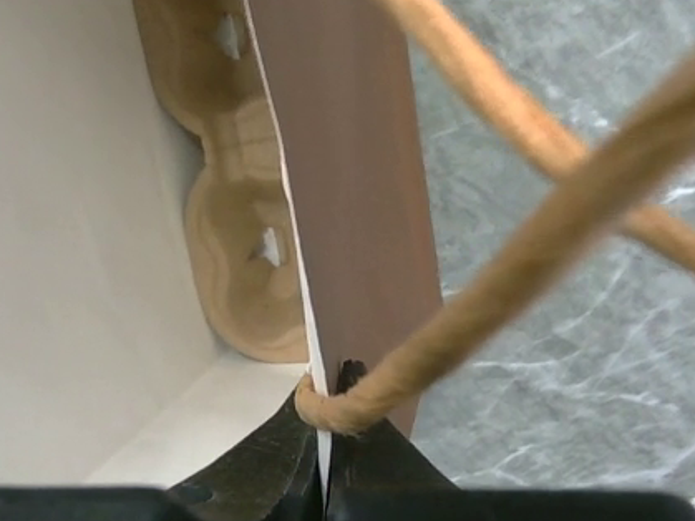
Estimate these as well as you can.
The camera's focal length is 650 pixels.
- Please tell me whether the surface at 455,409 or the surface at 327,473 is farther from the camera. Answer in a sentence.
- As for the surface at 455,409 and the surface at 327,473, the farther away is the surface at 455,409.
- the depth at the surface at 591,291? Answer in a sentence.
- From the lens, the surface at 591,291 is about 15.5in away.
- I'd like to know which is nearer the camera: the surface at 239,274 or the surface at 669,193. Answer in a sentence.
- Of the surface at 239,274 and the surface at 669,193, nearest the camera position is the surface at 239,274.
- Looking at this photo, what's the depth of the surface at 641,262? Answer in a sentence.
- Looking through the camera, the surface at 641,262 is about 15.5in away.
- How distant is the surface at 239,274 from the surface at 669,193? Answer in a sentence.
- A string stretched from the surface at 669,193 to the surface at 239,274 would measure 10.3in.
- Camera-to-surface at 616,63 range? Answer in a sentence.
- In this image, the depth of the surface at 616,63 is roughly 14.8in.
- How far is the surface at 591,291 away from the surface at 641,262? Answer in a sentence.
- Measured point to point, the surface at 591,291 and the surface at 641,262 are 1.4in apart.
